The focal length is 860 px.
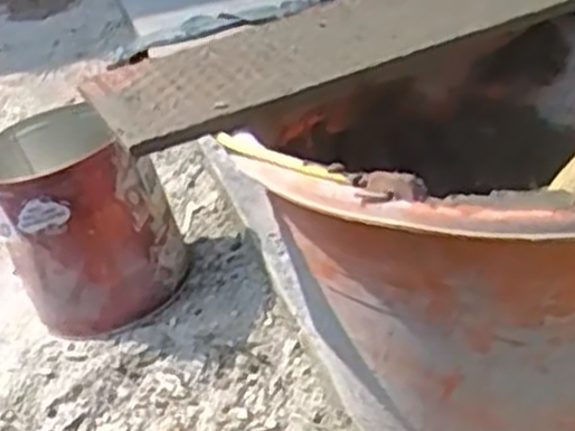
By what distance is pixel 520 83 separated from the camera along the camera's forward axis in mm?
578

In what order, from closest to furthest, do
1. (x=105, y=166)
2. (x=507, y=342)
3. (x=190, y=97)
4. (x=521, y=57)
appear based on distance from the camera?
(x=507, y=342), (x=190, y=97), (x=521, y=57), (x=105, y=166)

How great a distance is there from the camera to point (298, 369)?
25.59 inches

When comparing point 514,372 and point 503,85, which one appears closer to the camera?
point 514,372

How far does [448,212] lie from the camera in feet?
1.185

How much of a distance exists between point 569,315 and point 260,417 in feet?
1.018

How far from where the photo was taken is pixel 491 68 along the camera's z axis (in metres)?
0.572

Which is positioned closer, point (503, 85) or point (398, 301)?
point (398, 301)

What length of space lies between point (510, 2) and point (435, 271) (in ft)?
0.675

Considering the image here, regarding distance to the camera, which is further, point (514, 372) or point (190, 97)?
point (190, 97)

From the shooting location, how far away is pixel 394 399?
46.9cm

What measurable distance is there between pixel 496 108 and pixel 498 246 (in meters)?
0.260

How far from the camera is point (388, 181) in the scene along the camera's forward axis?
370 millimetres

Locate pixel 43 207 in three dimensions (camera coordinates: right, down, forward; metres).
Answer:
(-0.192, -0.006, 0.668)

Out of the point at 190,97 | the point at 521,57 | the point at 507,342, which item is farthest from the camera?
the point at 521,57

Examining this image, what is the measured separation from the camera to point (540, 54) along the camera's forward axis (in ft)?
1.854

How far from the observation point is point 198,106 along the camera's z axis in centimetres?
45.8

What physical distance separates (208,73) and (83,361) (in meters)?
0.319

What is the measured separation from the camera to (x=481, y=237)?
35.6 cm

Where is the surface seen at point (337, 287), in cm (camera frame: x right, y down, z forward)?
(2.6, 3.7, 44.7)

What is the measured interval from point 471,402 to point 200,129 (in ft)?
0.649

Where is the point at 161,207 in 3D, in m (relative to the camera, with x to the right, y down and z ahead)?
(-0.109, -0.007, 0.741)

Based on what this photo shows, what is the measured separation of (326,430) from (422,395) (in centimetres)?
16.2
